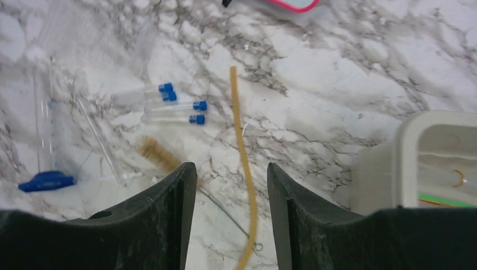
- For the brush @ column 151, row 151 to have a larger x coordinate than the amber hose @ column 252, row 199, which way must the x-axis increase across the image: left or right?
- Left.
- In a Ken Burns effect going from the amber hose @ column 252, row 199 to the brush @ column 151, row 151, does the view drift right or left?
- Left.
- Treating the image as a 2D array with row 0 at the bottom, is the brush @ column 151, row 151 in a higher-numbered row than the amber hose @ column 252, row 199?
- Yes.
